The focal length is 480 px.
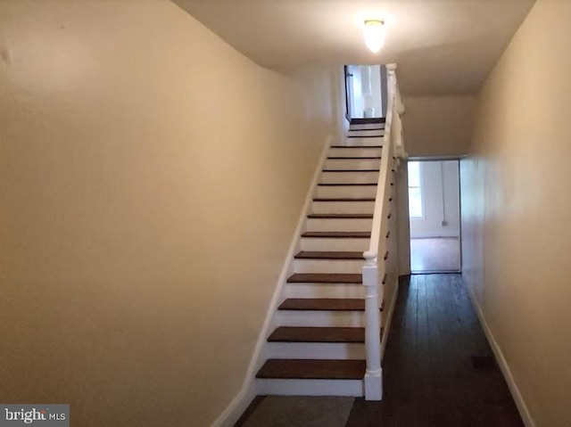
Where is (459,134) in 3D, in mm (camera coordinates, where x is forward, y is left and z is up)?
(5406, -1954, 890)

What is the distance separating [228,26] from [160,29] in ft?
1.67

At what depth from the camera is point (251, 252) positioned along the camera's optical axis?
3.13 m

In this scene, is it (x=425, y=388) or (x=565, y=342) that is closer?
(x=565, y=342)

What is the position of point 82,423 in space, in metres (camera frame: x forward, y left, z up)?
(1.45, 0.61, -0.63)

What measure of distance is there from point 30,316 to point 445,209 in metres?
11.3

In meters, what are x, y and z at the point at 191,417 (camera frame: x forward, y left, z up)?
(2.25, 0.44, -0.95)

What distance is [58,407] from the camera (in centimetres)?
136

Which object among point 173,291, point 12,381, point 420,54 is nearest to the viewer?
point 12,381

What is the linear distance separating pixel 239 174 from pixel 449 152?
3709mm

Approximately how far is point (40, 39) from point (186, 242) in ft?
3.51

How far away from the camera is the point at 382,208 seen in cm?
363

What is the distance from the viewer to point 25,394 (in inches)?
48.9

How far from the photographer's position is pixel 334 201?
4.89 m

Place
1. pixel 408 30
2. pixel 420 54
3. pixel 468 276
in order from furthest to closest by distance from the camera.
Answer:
pixel 468 276 > pixel 420 54 > pixel 408 30

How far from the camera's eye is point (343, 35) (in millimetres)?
2523

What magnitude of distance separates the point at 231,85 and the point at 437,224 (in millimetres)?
9804

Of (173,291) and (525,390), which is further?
(525,390)

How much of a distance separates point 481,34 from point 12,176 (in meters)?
2.35

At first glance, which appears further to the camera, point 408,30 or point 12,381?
point 408,30

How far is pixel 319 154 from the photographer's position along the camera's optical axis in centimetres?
539

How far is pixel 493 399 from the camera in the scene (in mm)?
3031

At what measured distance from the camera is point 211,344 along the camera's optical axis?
2.48 meters
